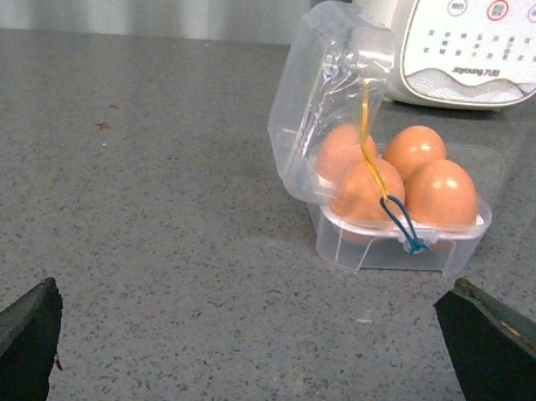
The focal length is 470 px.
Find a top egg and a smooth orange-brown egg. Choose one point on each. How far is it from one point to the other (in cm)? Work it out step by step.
Top egg: at (332, 166), depth ≈ 24.8 cm
Smooth orange-brown egg: at (439, 191), depth ≈ 25.2 cm
Offset across the image ≈ 6.1 cm
Depth offset = 25.2 − 24.8 = 0.4 cm
Distance = √(offset across the image² + depth offset²) = √(6.1² + 0.4²) = 6.1 cm
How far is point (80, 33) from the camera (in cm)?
72.7
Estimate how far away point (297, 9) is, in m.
0.691
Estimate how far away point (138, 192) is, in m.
0.337
